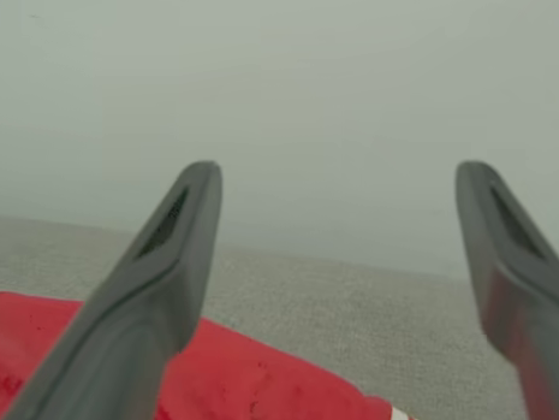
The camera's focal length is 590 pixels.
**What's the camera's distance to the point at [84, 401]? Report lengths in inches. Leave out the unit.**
2.8

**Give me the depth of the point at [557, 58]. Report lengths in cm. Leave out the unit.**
55.6

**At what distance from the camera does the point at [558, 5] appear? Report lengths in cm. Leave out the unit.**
53.7

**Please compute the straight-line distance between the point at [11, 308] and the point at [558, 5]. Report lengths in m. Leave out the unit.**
0.529

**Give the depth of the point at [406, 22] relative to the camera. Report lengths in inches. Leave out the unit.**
22.8

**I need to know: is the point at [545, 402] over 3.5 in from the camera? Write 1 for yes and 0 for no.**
0

